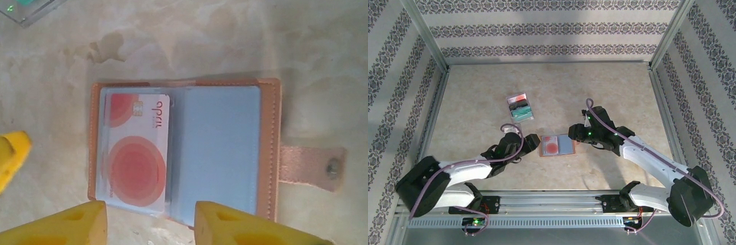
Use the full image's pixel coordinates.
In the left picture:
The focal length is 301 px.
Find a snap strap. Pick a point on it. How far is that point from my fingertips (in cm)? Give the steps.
Where the fingertips would meet: at (151, 216), depth ≈ 9.3 cm
Snap strap: at (309, 167), depth ≈ 17.8 cm
Forward = object depth - fingertip depth = 17.8 - 9.3 = 8.5 cm
Right of the fingertips ≈ 9.5 cm
Down from the fingertips ≈ 0.3 cm
Straight-line distance = √(forward² + right² + down²) = √(8.5² + 9.5² + 0.3²) = 12.8 cm
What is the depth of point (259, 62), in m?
0.197
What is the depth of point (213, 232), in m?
0.070
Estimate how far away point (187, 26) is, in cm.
22.7
